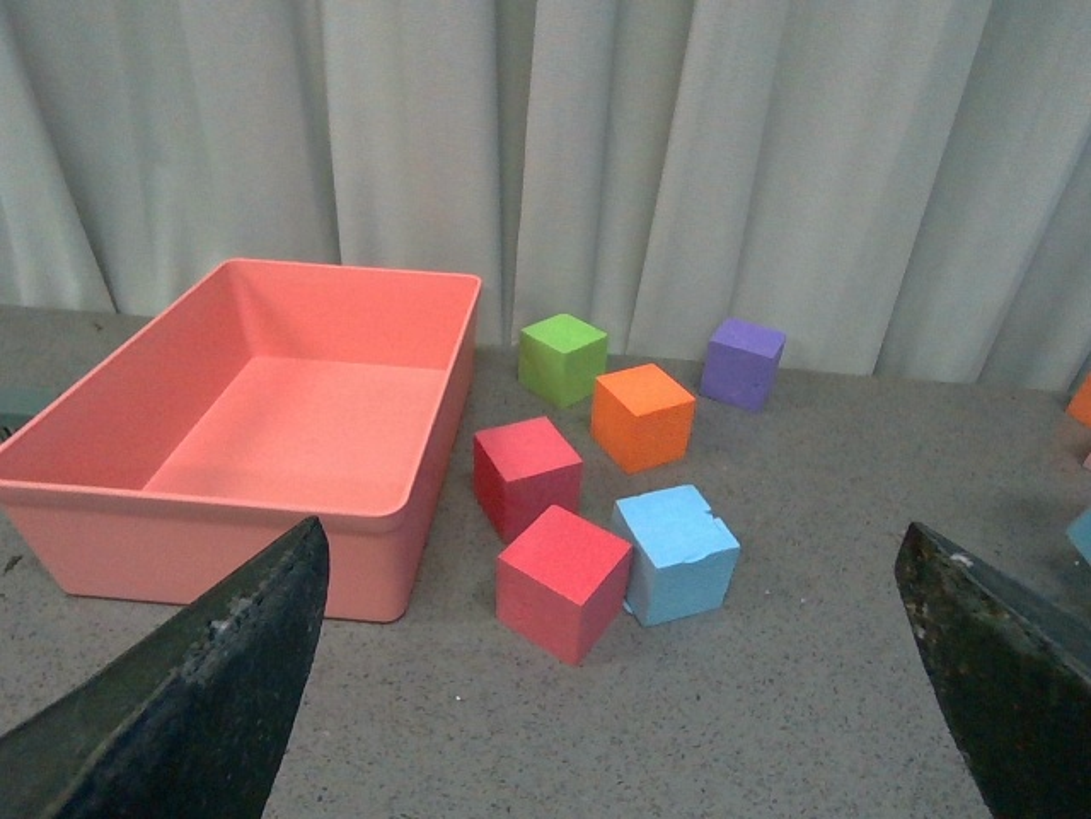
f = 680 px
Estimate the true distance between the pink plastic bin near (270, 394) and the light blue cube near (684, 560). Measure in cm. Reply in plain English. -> The vector from the pink plastic bin near (270, 394) to the light blue cube near (684, 560) has a length of 41.4 cm.
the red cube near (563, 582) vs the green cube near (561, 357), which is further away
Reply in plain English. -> From the camera's viewpoint, the farther of the red cube near (563, 582) and the green cube near (561, 357) is the green cube.
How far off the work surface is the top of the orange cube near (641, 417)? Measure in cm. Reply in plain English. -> The top of the orange cube near (641, 417) is 6.2 cm above the work surface.
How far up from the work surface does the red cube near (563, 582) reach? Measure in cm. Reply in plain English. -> The red cube near (563, 582) stands 5.9 cm high.
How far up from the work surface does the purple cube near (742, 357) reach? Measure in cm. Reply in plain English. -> In this pose, the height of the purple cube near (742, 357) is 6.4 cm.
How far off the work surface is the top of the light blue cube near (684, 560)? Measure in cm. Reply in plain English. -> The top of the light blue cube near (684, 560) is 5.9 cm above the work surface.
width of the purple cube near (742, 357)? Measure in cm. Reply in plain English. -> The breadth of the purple cube near (742, 357) is about 6.6 cm.
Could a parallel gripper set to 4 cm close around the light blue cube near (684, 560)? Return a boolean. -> False
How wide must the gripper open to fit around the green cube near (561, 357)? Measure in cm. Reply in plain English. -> Side to side, the width of the green cube near (561, 357) is about 8.3 cm.
